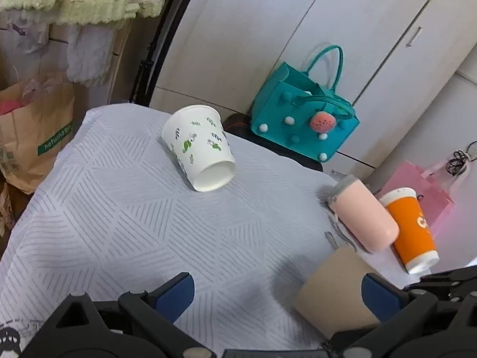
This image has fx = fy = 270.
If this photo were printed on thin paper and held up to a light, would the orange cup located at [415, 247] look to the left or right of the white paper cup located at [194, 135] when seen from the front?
right
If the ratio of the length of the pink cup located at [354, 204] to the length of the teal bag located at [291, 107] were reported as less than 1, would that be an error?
no
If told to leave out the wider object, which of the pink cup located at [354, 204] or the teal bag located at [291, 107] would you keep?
the pink cup
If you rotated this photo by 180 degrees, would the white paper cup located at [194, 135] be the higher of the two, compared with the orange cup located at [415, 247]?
no
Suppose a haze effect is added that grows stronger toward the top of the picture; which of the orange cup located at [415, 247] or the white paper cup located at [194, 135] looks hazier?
the white paper cup
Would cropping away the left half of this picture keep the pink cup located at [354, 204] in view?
yes
